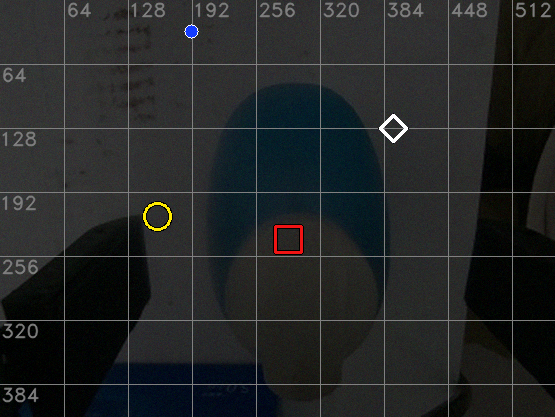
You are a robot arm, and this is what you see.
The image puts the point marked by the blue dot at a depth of 9.6 inches.
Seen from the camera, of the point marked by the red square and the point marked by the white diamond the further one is the point marked by the white diamond.
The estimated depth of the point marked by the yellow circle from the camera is 10.7 inches.
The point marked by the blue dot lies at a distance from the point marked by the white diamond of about 5.8 inches.
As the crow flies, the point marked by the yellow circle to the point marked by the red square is 8.4 inches.
